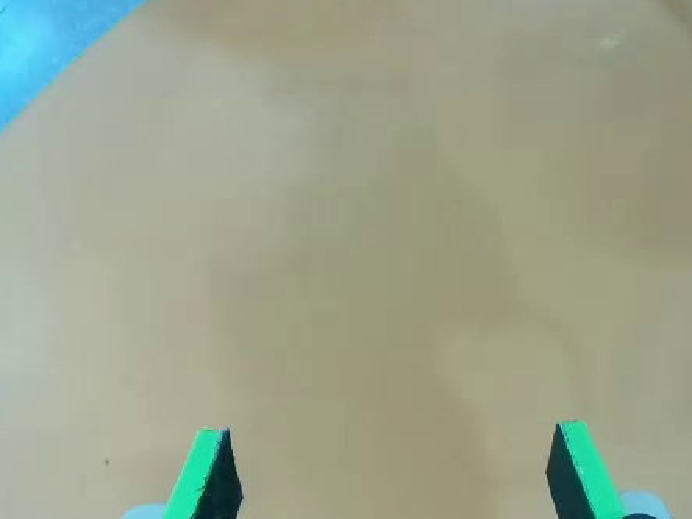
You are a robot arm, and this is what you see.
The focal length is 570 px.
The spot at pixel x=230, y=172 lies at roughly 327 mm from the camera.
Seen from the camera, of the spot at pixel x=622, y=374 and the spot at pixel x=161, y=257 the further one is the spot at pixel x=161, y=257.
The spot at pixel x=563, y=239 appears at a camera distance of 286 mm.
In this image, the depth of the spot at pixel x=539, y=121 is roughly 298 mm.
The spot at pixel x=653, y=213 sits 279 mm from the camera.
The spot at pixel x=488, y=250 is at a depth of 293 mm.
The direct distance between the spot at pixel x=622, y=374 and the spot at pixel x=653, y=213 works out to 90 mm.
